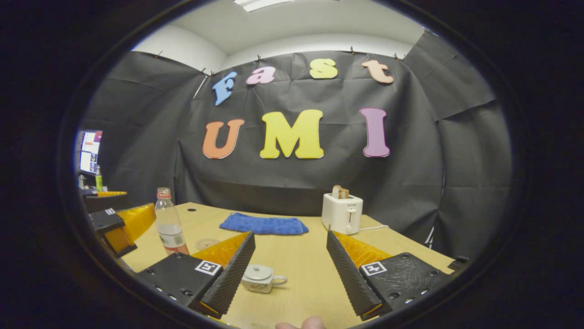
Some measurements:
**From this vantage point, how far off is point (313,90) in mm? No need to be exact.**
about 810 mm

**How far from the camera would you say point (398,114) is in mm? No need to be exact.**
about 626 mm

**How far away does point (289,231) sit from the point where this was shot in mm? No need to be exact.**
about 519 mm

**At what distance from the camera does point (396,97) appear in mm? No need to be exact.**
about 624 mm

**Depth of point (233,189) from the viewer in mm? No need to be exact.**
about 812 mm

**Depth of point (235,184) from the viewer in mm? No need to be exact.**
about 810 mm

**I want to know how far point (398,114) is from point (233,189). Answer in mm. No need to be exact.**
about 1096 mm

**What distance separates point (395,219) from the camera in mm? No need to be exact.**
about 620 mm

